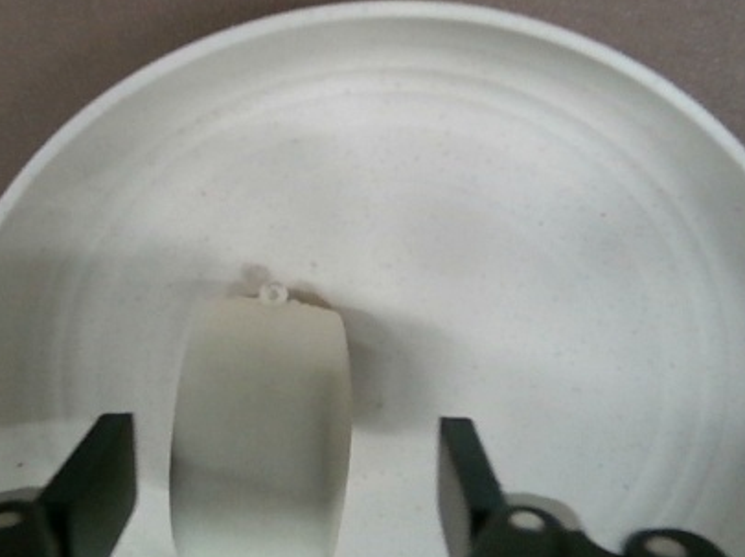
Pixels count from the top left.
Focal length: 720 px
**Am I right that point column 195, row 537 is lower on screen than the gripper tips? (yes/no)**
yes

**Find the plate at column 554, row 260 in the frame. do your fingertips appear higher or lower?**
lower

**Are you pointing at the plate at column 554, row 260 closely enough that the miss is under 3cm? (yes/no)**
no

